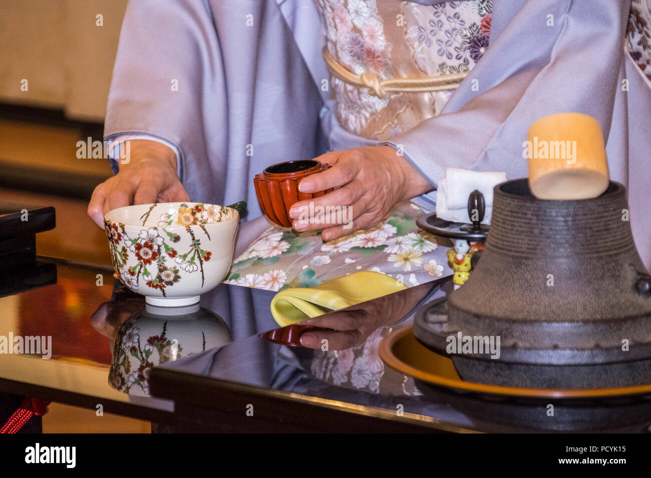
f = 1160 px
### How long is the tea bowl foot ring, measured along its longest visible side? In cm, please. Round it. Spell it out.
five centimetres

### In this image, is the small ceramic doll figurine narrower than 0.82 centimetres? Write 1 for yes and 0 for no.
0

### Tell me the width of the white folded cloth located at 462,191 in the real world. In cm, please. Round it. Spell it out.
seven centimetres

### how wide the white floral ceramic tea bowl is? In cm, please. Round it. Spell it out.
eleven centimetres

